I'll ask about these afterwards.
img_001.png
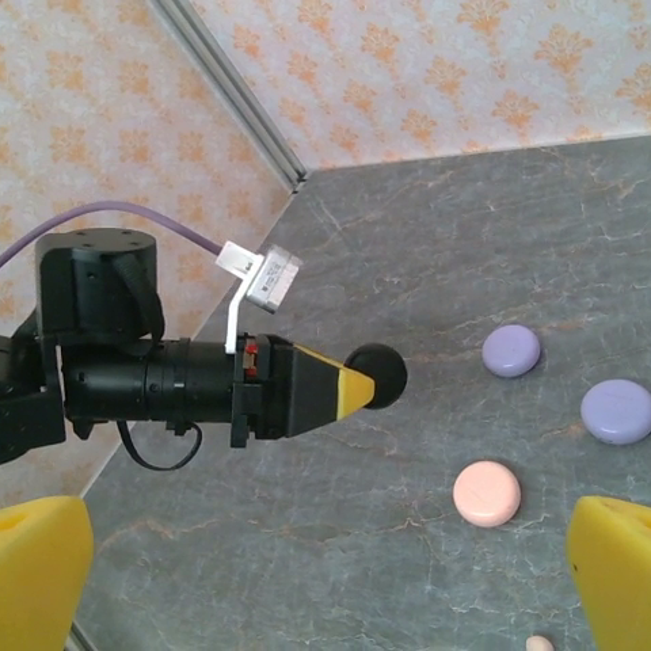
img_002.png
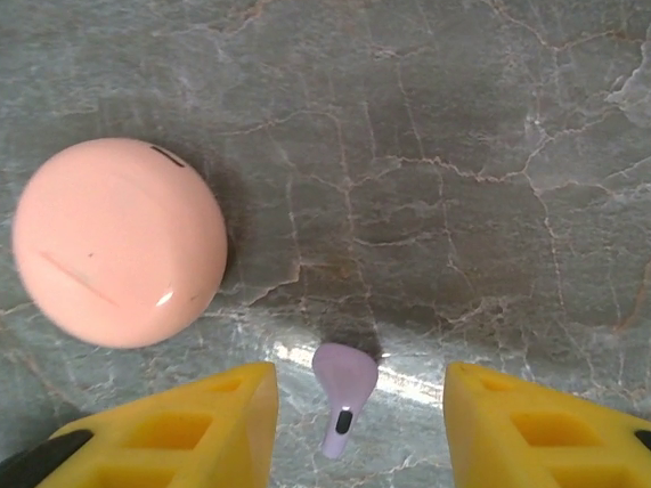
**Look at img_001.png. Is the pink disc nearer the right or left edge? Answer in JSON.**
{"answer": "right"}

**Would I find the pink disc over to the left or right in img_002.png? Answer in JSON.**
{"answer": "left"}

